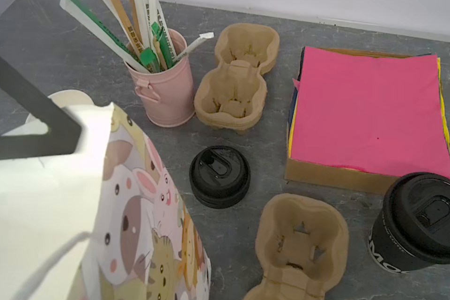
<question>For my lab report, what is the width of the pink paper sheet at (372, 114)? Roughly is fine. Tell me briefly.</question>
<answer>Close to 0.20 meters.</answer>
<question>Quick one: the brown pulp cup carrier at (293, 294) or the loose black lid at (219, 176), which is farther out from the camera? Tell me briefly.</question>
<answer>The loose black lid is further.</answer>
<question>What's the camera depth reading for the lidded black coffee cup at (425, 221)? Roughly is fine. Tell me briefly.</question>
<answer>The lidded black coffee cup at (425, 221) sits about 0.31 meters away.</answer>
